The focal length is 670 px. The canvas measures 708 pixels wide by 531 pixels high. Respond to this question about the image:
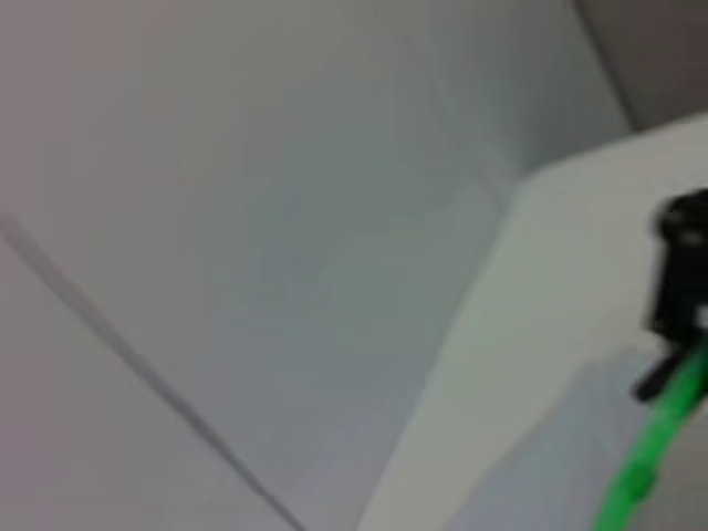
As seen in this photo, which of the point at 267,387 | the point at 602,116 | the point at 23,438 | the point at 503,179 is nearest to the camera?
the point at 23,438

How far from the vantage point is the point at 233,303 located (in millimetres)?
495

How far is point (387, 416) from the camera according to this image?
59.8 cm

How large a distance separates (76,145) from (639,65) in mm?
993

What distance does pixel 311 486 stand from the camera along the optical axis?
0.523m

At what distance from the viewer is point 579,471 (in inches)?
18.38

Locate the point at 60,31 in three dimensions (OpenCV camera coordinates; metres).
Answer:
(-0.180, -0.149, 0.428)

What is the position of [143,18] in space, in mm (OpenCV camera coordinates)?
(-141, -174, 473)

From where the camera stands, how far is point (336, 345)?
0.566 m

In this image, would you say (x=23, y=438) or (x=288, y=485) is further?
(x=288, y=485)

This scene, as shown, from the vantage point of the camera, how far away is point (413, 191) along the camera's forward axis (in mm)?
677

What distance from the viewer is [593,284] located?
616 millimetres

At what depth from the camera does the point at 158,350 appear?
0.445 meters

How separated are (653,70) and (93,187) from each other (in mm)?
1002

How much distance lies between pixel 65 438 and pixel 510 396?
34.0 centimetres

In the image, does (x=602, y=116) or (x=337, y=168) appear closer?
(x=337, y=168)

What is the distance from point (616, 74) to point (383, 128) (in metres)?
0.678

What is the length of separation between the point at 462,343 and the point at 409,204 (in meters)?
0.147

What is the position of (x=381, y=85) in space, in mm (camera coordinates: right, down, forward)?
(34, -179, 660)

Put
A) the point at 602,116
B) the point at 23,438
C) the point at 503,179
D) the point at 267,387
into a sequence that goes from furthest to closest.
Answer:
the point at 602,116 → the point at 503,179 → the point at 267,387 → the point at 23,438

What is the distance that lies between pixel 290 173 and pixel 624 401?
1.014 feet

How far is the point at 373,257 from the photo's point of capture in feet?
2.025

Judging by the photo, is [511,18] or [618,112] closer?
[511,18]
